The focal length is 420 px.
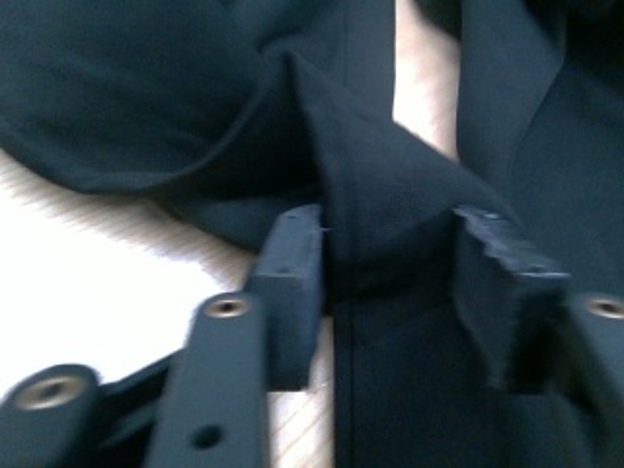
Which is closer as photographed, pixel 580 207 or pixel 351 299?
pixel 351 299

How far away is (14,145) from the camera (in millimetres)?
110

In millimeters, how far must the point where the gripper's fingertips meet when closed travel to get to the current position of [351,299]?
17

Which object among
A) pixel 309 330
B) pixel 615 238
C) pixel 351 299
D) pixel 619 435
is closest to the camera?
pixel 619 435

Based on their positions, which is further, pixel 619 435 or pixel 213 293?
pixel 213 293

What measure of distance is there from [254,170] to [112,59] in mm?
47

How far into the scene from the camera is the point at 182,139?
122mm

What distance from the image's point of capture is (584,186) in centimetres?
17.0

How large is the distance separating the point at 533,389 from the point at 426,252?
4.3cm

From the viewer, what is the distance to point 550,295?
2.77 inches

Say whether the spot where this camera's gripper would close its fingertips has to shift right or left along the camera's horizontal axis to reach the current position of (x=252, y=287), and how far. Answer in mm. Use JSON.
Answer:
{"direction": "left", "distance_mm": 30}

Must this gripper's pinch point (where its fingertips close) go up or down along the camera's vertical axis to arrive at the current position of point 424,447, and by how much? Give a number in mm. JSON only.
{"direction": "down", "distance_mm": 50}

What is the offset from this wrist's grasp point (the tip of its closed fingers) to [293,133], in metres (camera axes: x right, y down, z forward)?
(-0.024, -0.030, 0.010)

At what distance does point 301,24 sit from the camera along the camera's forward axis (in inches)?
6.96

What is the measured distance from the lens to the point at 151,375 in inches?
2.73

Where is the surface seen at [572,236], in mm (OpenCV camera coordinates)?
(103, 1, 158)

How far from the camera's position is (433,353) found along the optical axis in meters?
0.11

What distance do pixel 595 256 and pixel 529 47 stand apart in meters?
0.10

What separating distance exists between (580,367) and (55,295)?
0.12 m

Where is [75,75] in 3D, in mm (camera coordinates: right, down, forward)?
(-61, -41, 115)

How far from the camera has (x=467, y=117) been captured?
0.17m

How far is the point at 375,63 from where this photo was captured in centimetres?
17.7

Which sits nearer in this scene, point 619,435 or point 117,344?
point 619,435

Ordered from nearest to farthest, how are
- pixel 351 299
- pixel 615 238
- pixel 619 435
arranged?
pixel 619 435
pixel 351 299
pixel 615 238

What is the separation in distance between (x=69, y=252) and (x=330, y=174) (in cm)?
7.8

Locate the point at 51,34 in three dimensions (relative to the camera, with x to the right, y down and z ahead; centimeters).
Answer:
(-6.8, -5.3, 11.7)
